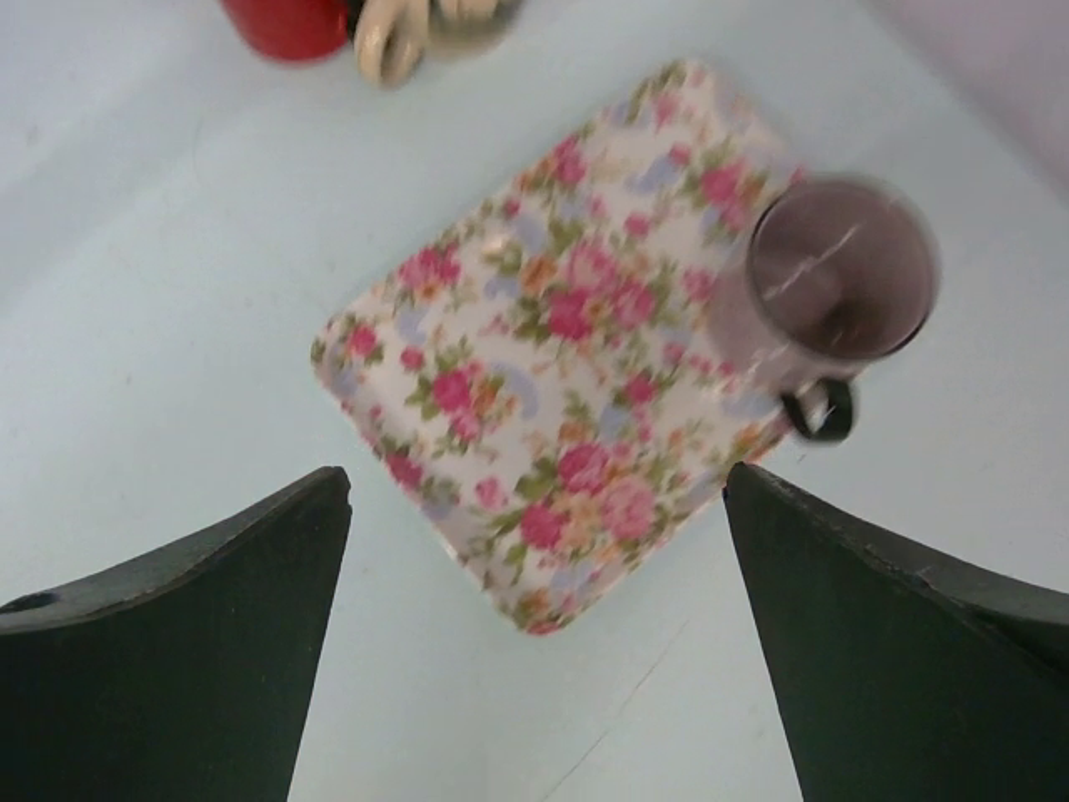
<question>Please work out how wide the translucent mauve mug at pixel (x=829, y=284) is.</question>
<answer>Maybe 0.087 meters.</answer>
